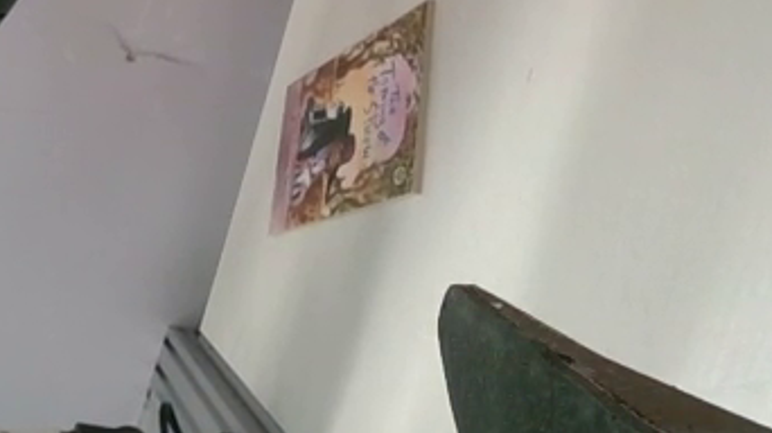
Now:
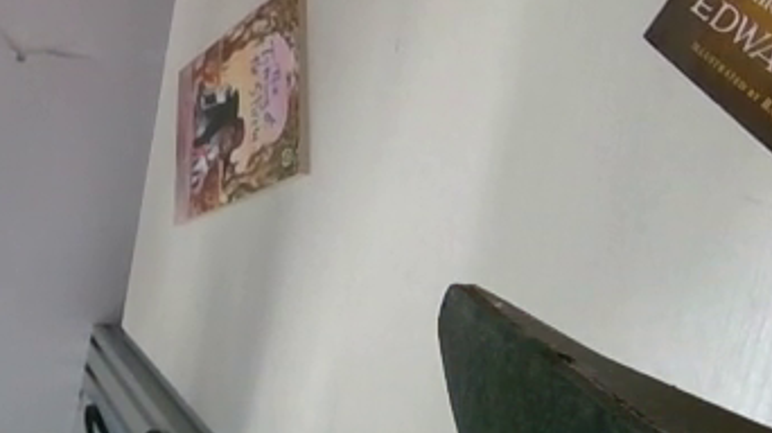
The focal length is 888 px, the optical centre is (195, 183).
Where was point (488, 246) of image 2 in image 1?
[614, 281]
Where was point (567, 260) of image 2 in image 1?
[699, 295]
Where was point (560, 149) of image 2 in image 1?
[701, 186]
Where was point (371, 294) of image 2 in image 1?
hidden
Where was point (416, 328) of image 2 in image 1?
hidden
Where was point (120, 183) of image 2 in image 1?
[212, 191]
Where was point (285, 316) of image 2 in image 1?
[382, 331]
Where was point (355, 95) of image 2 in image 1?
[479, 121]
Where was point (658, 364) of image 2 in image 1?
out of view
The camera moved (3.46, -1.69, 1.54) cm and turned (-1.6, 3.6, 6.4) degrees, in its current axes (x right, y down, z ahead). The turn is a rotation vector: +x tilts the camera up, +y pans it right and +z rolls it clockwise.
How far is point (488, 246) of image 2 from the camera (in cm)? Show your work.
Same point in image 1: (614, 281)
Lens distortion: small
Corrected for the turn = (614, 281) rotated by (1.6, -3.6, -6.4) degrees = (554, 211)
Disparity in x = 554 − 488 = 66 px
Pixels from centre = 554 − 195 = 359 px
Depth = (focal length × move right − pixels from centre × move ahead) ÷ disparity = (888 × 3.46 − 359 × 1.54) ÷ 66 = (3072.48 − 552.86) ÷ 66 = 2519.62 ÷ 66 = 38.2 cm
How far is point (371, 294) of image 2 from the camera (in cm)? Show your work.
Same point in image 1: hidden, so can't triangulate
Depth by eye ≈ 45.3 cm
